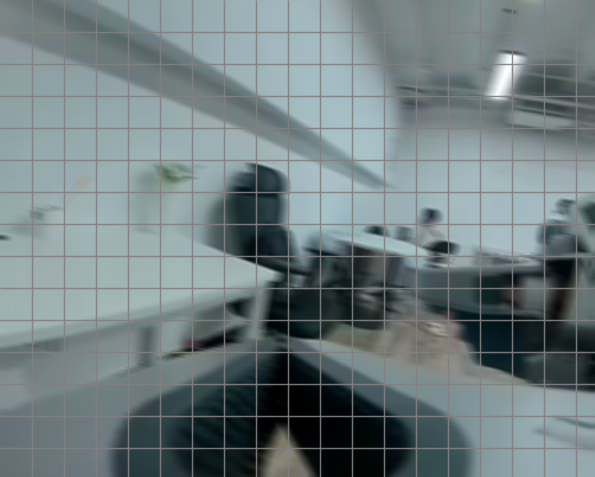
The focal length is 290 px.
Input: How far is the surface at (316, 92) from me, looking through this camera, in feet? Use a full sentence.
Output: The distance between the camera and the surface at (316, 92) comes out to 6.1 feet.
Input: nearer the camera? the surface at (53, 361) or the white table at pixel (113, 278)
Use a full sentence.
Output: For the surface at (53, 361) versus the white table at pixel (113, 278), closer to the camera is the white table at pixel (113, 278).
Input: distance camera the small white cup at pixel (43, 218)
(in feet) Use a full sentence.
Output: The range from the camera to the small white cup at pixel (43, 218) is 2.2 feet.
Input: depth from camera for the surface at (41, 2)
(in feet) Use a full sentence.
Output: The surface at (41, 2) lies at roughly 1.7 feet from the camera.
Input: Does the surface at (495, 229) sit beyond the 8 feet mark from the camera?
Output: yes
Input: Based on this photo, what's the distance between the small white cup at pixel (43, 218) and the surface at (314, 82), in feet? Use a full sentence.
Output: The direct distance between the small white cup at pixel (43, 218) and the surface at (314, 82) works out to 5.8 feet.
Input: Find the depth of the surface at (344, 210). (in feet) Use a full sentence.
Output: The camera is separated from the surface at (344, 210) by 11.3 feet.
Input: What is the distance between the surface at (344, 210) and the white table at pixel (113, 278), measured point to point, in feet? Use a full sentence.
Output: The straight-line distance between the surface at (344, 210) and the white table at pixel (113, 278) is 9.8 feet.
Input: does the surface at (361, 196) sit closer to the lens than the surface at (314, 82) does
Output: no
